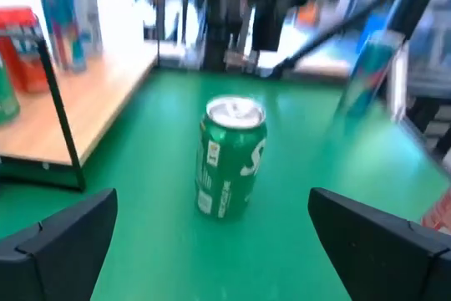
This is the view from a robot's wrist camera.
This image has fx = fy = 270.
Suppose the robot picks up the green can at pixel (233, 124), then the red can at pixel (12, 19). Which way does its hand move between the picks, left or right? left
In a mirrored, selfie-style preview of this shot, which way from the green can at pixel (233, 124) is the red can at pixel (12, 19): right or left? right
